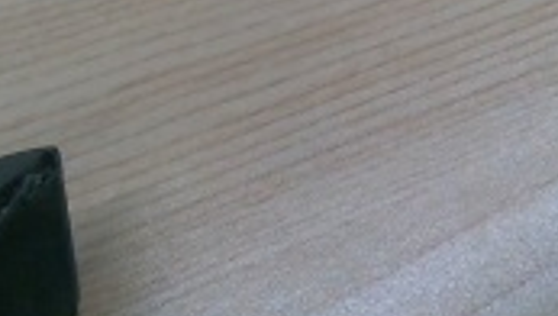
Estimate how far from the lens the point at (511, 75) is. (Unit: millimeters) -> 113
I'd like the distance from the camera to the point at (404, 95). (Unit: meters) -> 0.113
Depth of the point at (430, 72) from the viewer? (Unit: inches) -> 4.5
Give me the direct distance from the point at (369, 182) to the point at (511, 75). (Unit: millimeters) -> 31
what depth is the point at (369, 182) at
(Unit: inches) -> 4.2
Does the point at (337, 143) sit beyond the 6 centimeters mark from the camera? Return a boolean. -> True
